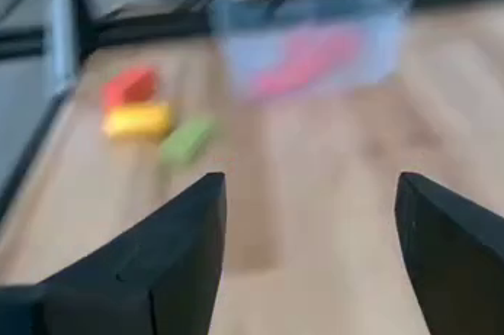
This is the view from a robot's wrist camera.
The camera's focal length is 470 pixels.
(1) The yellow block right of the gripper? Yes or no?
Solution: No.
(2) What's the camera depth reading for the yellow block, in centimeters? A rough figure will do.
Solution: 47 cm.
